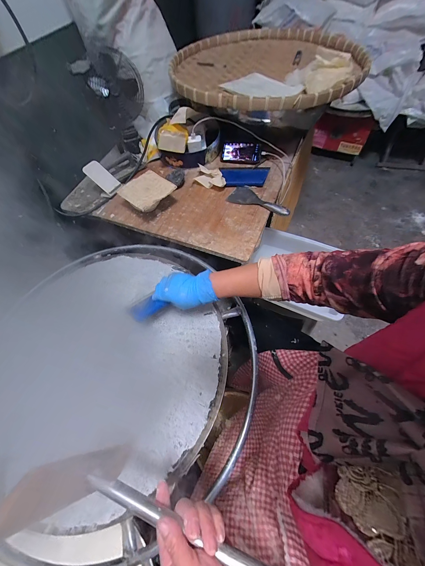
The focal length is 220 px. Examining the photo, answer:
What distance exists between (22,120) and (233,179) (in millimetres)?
715

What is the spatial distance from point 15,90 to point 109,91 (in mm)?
306

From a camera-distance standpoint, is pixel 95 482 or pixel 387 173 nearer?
pixel 95 482

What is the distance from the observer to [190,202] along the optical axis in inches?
30.97

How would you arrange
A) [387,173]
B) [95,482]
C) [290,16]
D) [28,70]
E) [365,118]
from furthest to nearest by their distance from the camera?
1. [387,173]
2. [365,118]
3. [290,16]
4. [28,70]
5. [95,482]

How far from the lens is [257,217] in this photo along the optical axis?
723 mm

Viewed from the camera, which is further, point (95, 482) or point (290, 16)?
point (290, 16)

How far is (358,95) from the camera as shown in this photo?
3.866 ft

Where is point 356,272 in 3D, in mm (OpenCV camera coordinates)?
(190, -13, 290)

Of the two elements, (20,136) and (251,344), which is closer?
(251,344)

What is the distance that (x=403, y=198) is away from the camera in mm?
1395

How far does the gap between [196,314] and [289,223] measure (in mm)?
1116

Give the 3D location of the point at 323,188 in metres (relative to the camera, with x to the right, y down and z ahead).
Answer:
(0.775, -0.662, 1.529)

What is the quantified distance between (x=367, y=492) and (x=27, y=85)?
115.2 cm

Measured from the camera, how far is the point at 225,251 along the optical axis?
0.667 m

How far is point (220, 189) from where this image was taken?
2.662 ft

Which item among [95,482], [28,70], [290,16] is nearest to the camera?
[95,482]

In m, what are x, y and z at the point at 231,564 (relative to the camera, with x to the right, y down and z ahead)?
(0.020, 0.297, 0.231)

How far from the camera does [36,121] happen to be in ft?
2.413

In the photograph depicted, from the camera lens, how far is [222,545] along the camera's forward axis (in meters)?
0.239

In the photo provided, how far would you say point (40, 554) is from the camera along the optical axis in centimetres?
38.9

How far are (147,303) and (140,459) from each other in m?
0.303

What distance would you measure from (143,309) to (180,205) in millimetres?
434
